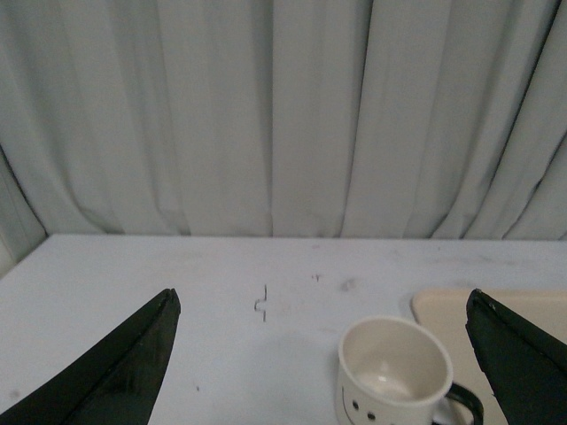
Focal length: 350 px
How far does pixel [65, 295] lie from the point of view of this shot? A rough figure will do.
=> 49cm
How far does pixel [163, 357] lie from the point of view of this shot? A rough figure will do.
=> 9cm
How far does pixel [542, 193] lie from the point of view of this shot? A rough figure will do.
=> 55cm
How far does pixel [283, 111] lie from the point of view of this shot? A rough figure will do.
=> 47cm
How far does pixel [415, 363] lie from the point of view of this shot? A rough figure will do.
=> 33cm
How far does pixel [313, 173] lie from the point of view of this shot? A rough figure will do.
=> 52cm
